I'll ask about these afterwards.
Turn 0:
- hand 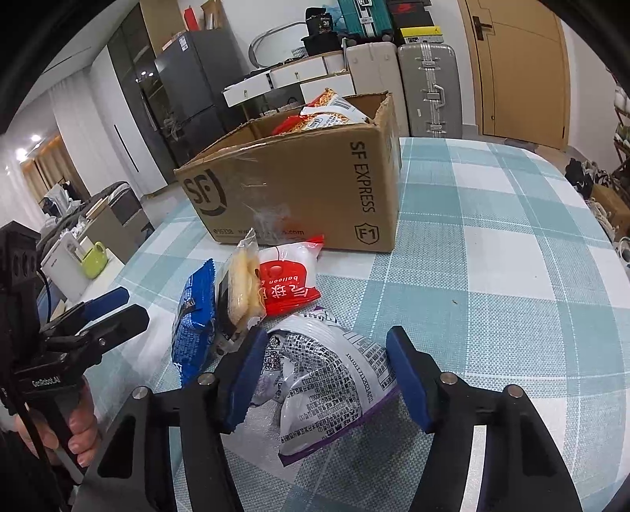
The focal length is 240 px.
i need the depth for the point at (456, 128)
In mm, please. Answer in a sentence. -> Relative to the camera, the point at (456, 128) sits at a depth of 1165 mm.
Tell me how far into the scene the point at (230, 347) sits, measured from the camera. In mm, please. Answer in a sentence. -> The point at (230, 347) sits 147 mm from the camera.
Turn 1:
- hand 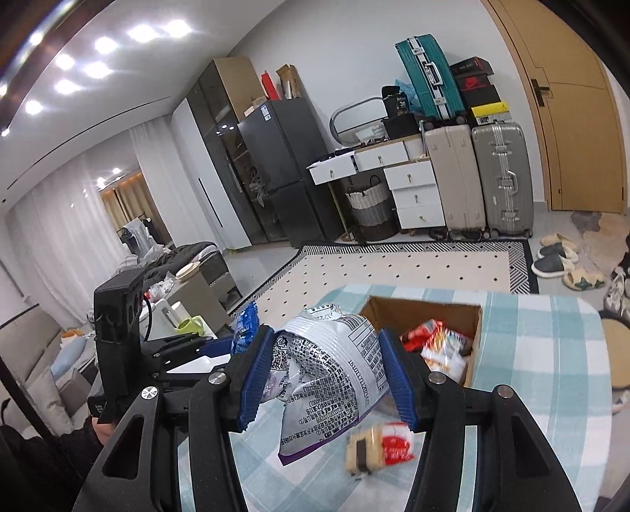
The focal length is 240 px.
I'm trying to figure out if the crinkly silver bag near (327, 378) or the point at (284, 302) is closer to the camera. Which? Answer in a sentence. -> Of the crinkly silver bag near (327, 378) and the point at (284, 302), nearest the camera position is the crinkly silver bag near (327, 378).
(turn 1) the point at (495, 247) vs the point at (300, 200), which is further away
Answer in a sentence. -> When the point at (495, 247) and the point at (300, 200) are compared by camera distance, the farther is the point at (300, 200).
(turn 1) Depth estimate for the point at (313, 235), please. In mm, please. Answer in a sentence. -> From the lens, the point at (313, 235) is about 2315 mm away.
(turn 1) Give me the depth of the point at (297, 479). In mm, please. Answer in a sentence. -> The point at (297, 479) appears at a camera distance of 254 mm.
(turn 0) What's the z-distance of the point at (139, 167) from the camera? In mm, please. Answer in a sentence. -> Measured from the camera, the point at (139, 167) is 2254 mm away.
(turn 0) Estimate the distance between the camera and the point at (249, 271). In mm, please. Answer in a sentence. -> The camera is separated from the point at (249, 271) by 152 mm.
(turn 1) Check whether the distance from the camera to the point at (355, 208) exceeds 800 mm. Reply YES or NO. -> YES.
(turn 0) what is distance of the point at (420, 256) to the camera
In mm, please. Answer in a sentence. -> The depth of the point at (420, 256) is 181 mm.
